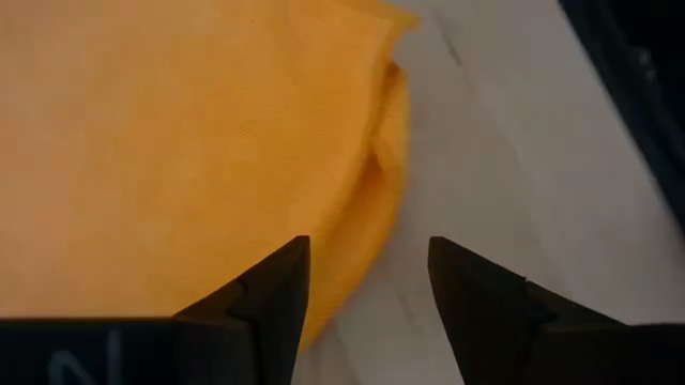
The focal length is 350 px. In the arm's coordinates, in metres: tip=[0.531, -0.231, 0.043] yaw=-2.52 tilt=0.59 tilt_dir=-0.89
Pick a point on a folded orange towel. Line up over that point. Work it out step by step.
Folded orange towel: pixel (183, 151)
Where the gripper would land: (373, 260)
Gap right in the picture ≈ -0.082 m
Gap up in the picture ≈ 0.048 m
Picture right, in the arm's axes = (cos(yaw), sin(yaw)) = (cos(-2.52), sin(-2.52)) = (-0.813, -0.582)
Picture up, in the arm's axes = (-sin(yaw), cos(yaw)) = (0.582, -0.813)
Move = gap right × picture right + gap up × picture up = -0.082 × (-0.813, -0.582) + 0.048 × (0.582, -0.813) = (0.095, 0.009) m
New position = tip + move = (0.531, -0.231) + (0.095, 0.009) = (0.626, -0.222) m
Distance to move = √(0.095² + 0.009²) = 0.095 m
Lined up before the move (within 0.02 m)? 0.095 ≥ 0.02, so no
